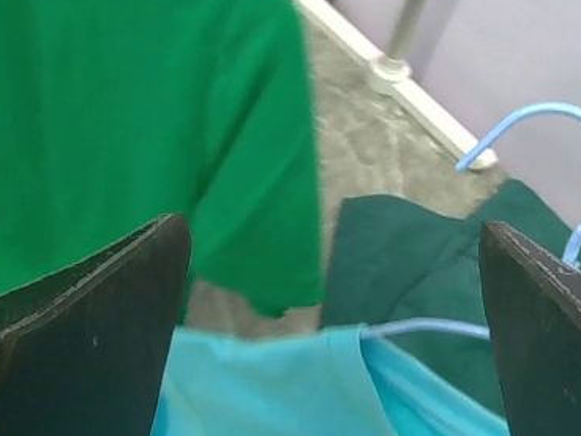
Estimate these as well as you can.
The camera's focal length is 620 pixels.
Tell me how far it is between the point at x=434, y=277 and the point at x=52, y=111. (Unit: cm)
37.8 cm
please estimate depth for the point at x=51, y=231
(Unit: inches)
About 18.9 in from the camera.
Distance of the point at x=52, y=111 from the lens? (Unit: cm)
Around 38.4 cm.
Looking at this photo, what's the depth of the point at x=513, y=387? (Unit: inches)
Depth: 4.6 in.
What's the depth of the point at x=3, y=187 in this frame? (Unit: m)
Roughly 0.484 m.
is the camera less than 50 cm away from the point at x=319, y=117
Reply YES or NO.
NO.
